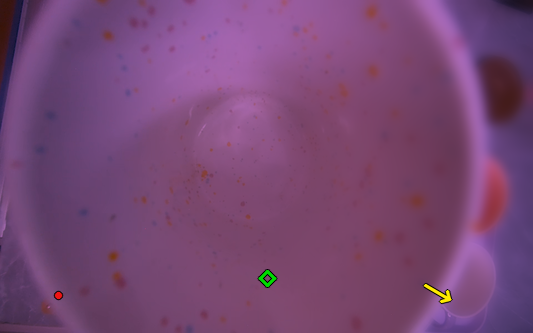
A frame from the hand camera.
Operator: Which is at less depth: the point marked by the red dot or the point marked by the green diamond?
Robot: the point marked by the red dot
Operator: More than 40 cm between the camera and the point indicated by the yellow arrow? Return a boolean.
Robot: false
